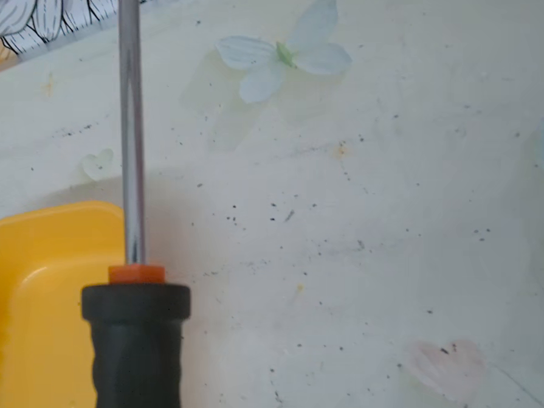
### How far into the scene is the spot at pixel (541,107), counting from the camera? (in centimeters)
33.1 centimeters

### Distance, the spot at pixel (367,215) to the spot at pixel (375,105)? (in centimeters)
8.5 centimeters

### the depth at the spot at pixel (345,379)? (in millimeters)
265 millimeters

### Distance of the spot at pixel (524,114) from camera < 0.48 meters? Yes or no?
Yes

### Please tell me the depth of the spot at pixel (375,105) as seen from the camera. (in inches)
13.7 inches

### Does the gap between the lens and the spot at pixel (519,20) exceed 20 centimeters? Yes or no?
Yes

